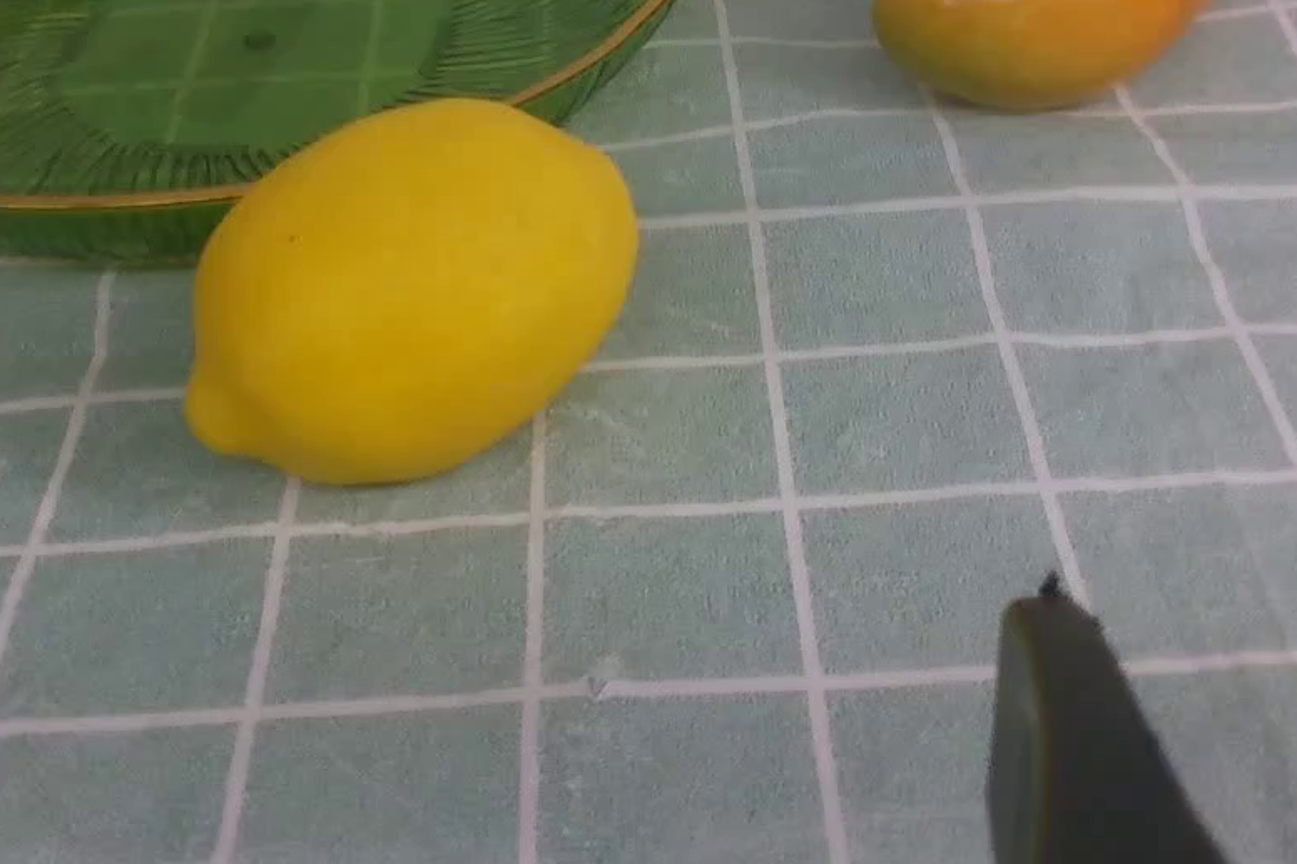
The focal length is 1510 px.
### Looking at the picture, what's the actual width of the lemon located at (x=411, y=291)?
roughly 8 cm

